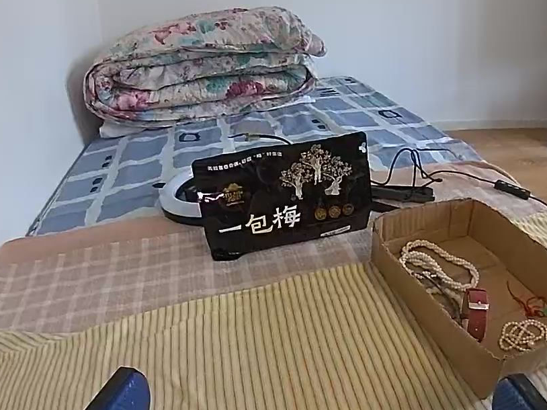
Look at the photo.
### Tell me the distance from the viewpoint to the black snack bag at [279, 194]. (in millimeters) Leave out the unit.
543

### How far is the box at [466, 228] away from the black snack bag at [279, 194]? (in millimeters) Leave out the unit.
268

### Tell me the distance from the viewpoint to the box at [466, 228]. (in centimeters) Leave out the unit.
56.7

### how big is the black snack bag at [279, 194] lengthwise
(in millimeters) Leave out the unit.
233

